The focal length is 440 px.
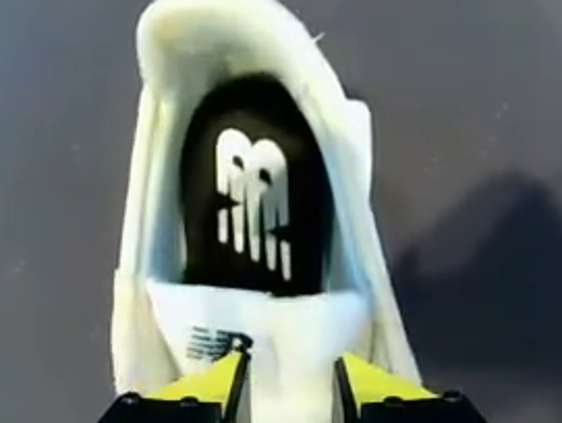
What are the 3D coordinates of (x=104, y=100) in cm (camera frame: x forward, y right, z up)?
(23.1, -10.1, 6.2)

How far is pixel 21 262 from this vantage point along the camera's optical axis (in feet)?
0.757

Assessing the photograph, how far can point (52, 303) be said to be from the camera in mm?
226

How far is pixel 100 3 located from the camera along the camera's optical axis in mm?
238

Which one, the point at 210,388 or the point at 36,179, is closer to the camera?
the point at 210,388

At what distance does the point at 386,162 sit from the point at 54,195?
18.5cm

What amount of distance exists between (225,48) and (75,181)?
15.8 cm

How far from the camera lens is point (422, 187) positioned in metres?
0.206

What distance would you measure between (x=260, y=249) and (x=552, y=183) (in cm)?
16.6

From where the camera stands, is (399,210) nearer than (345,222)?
No

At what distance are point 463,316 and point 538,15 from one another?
0.175 m

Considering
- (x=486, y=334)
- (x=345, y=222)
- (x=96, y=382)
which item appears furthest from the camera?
(x=96, y=382)

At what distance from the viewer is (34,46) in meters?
0.242

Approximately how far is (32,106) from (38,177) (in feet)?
0.152

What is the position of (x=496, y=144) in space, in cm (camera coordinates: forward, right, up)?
(20.3, 11.0, 3.3)

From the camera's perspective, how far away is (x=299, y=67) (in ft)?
0.362

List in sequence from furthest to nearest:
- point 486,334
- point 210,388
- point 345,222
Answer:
point 486,334, point 345,222, point 210,388

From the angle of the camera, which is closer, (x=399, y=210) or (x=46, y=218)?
(x=399, y=210)

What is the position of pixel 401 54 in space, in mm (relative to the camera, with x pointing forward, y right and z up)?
(212, 63, 81)

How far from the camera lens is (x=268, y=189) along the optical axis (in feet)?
0.409

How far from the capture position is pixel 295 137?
124mm

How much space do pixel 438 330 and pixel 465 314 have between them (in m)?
0.016

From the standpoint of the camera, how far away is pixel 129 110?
22.8cm
